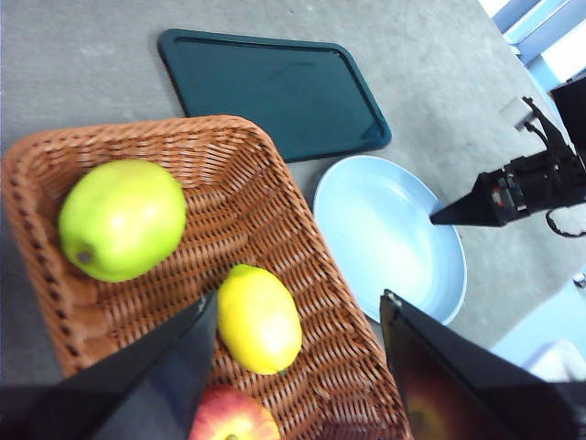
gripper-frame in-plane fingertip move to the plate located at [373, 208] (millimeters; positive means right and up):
85, -83
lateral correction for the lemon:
left
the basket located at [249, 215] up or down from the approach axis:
down
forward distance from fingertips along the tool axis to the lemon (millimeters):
123
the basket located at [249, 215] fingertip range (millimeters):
241
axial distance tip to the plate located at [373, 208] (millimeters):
340
